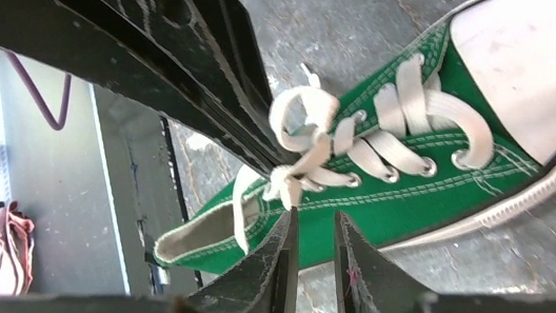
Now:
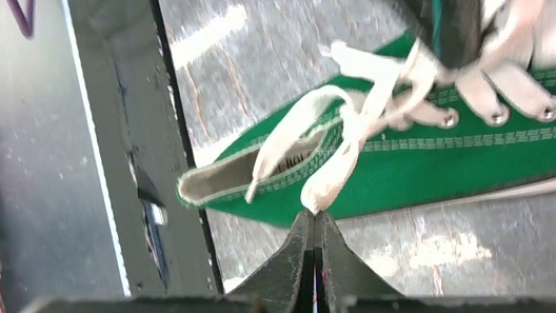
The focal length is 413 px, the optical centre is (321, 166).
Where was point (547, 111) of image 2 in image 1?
[425, 169]
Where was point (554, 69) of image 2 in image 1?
[421, 135]
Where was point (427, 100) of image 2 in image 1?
[328, 168]
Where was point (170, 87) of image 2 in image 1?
[170, 163]
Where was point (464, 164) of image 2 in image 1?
[377, 217]
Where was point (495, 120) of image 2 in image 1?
[389, 179]
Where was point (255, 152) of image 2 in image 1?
[216, 214]
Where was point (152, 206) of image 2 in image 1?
[158, 268]
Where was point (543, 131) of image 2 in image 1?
[429, 186]
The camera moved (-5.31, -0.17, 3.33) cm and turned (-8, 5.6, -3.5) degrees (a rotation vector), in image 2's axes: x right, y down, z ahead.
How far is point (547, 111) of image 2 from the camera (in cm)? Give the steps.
In image 1: (425, 169)
Lens distortion: small
Without the rotation = (425, 169) rotated by (8, -5.6, 3.5) degrees = (385, 117)
Disparity in x = 385 - 547 = -162 px
Pixels from centre = 385 - 321 = 64 px
Depth = (focal length · move right - pixels from centre · move ahead) / disparity = (413 · (-5.31) - 64 · 3.33) / (-162) = (-2193.03 - 213.12) / (-162) = -2406.15 / (-162) = 14.9 cm
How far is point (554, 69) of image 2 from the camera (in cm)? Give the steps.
In image 1: (421, 135)
Lens distortion: small
Without the rotation = (421, 135) rotated by (8, -5.6, 3.5) degrees = (384, 82)
Disparity in x = 384 - 554 = -170 px
Pixels from centre = 384 - 321 = 63 px
Depth = (focal length · move right - pixels from centre · move ahead) / disparity = (413 · (-5.31) - 63 · 3.33) / (-170) = (-2193.03 - 209.79) / (-170) = -2402.82 / (-170) = 14.1 cm
